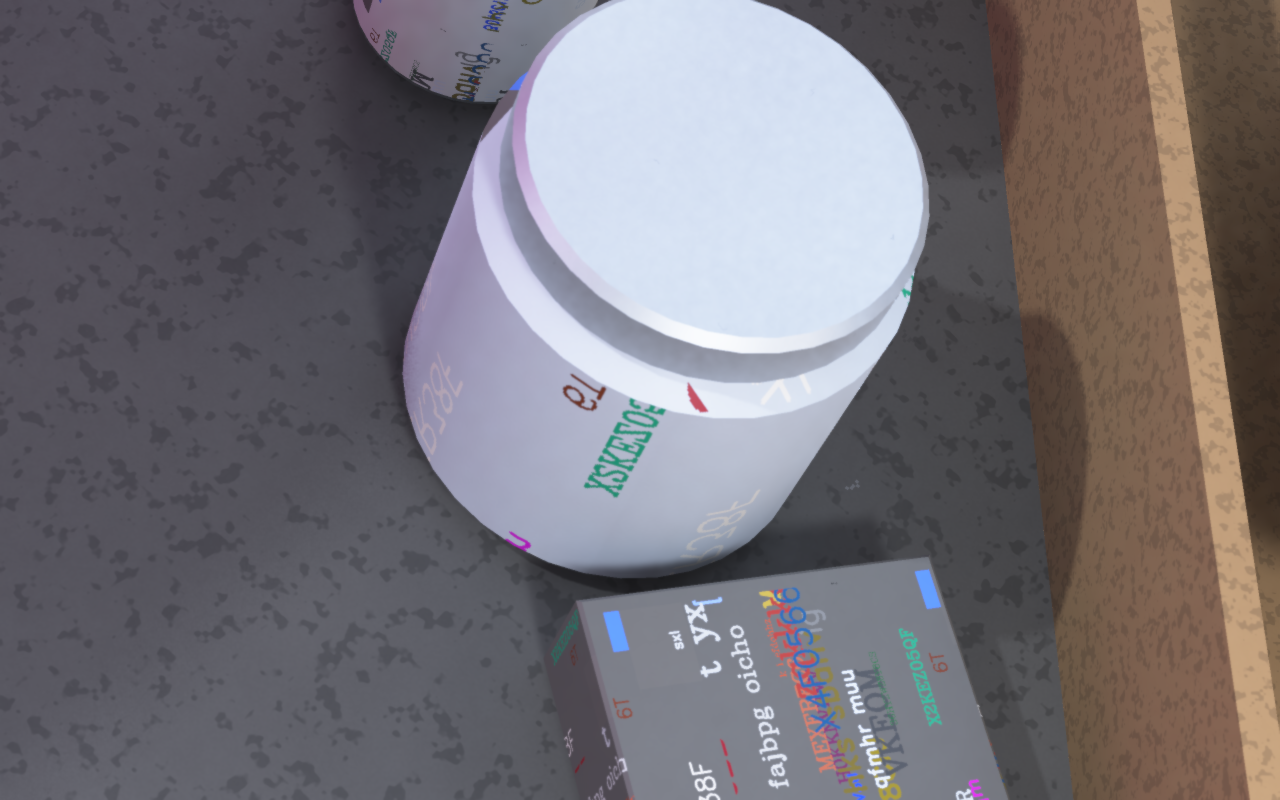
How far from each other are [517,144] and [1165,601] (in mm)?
156

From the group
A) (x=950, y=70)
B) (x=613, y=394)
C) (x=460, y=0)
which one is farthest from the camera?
(x=950, y=70)

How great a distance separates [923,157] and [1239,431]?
0.315 ft

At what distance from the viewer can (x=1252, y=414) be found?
26.11 inches

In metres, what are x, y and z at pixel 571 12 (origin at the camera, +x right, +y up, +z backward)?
(-0.015, 0.083, -0.629)

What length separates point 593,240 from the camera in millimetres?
527

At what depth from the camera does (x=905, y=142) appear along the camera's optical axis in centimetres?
55.7

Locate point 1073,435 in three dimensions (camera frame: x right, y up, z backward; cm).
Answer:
(9.3, -0.8, -62.6)

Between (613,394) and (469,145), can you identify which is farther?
(469,145)

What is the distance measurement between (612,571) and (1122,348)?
0.379ft

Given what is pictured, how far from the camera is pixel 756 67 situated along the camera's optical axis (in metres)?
0.56

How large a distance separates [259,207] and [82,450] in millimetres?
71

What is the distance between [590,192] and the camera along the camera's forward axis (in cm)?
53.2

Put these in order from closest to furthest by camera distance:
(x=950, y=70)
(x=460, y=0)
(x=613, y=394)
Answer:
(x=613, y=394) < (x=460, y=0) < (x=950, y=70)

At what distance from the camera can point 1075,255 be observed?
63.5cm

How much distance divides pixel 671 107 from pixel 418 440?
9.7cm

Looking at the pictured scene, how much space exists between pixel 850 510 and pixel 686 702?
0.08 meters

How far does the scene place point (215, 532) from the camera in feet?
1.92

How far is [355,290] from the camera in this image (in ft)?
2.04

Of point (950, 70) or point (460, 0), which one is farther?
point (950, 70)

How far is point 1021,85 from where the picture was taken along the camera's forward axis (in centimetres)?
67.8

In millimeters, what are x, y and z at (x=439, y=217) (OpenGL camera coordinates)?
(-44, 40, -635)

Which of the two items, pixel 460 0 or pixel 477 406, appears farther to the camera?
pixel 460 0
